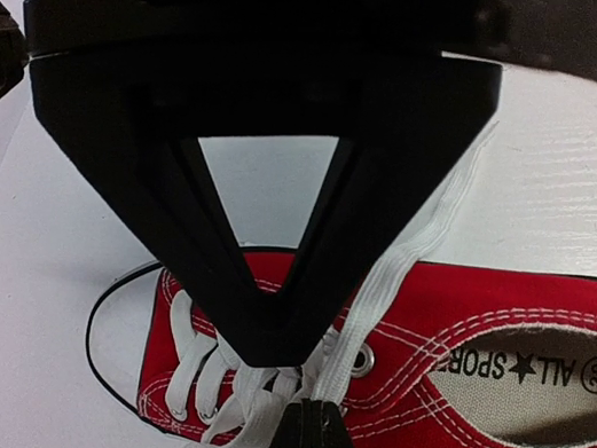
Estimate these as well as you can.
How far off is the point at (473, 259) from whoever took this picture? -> 0.149 m
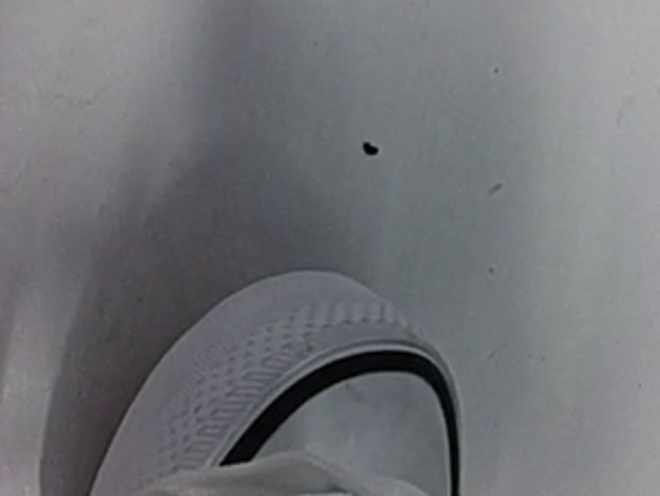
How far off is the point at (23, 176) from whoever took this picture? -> 0.129 m
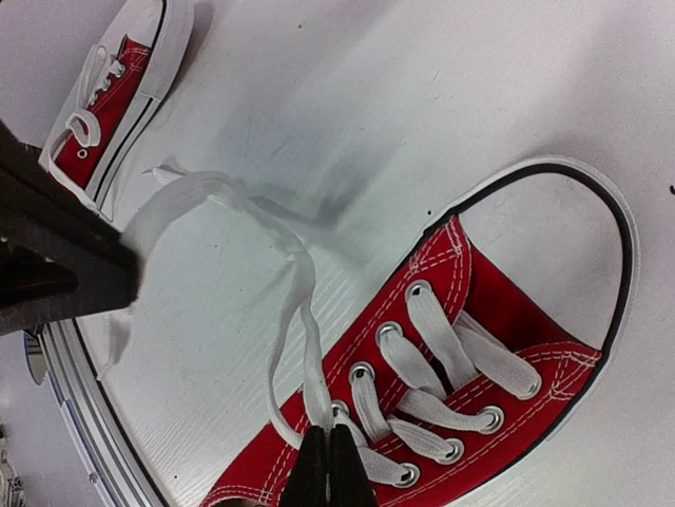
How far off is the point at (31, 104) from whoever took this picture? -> 0.366 m
